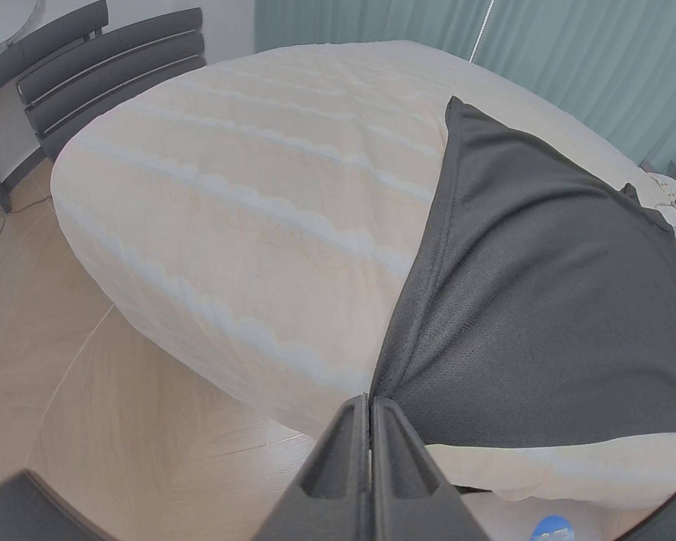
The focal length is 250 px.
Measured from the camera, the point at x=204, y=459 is 38.3 cm away.
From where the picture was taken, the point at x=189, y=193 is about 16.5 cm away.
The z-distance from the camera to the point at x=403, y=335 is 11.4 cm.
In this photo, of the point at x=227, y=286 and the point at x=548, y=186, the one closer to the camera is the point at x=227, y=286.
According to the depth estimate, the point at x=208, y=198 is 16.3 cm from the camera.
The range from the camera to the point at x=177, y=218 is 15.5 cm.
